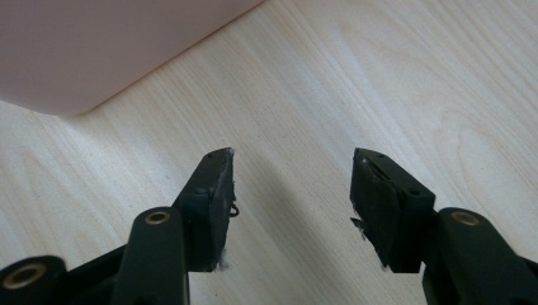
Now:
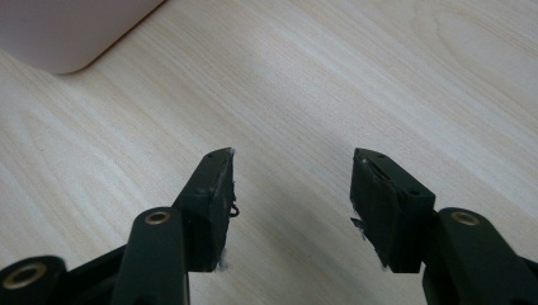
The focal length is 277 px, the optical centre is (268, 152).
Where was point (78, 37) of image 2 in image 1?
[88, 91]
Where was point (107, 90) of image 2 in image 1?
[111, 142]
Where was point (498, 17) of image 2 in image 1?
[521, 147]
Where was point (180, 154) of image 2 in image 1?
hidden
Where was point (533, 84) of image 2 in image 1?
[532, 228]
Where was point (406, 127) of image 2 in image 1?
hidden
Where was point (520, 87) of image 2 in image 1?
[519, 228]
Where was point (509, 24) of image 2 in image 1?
[529, 158]
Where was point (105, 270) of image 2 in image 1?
on the gripper
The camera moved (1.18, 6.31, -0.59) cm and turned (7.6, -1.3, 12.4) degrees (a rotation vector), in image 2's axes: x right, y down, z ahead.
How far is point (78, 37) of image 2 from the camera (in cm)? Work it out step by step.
In image 1: (88, 91)
Lens distortion: small
Without the rotation = (88, 91) rotated by (-7.6, 1.3, -12.4) degrees = (94, 167)
Disparity in y = 167 - 37 = 130 px
Pixels from centre = 167 - 152 = 15 px
Depth = (focal length · move down - pixels from centre · move ahead) / disparity = (277 · 6.31 - 15 · (-0.59)) / 130 = (1747.87 - (-8.85)) / 130 = 1756.72 / 130 = 13.5 cm
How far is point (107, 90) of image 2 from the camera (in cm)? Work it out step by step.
In image 1: (111, 142)
Lens distortion: small
Without the rotation = (111, 142) rotated by (-7.6, 1.3, -12.4) degrees = (123, 212)
Disparity in y = 212 - 90 = 122 px
Pixels from centre = 212 - 152 = 60 px
Depth = (focal length · move down - pixels from centre · move ahead) / disparity = (277 · 6.31 - 60 · (-0.59)) / 122 = (1747.87 - (-35.4)) / 122 = 1783.27 / 122 = 14.6 cm
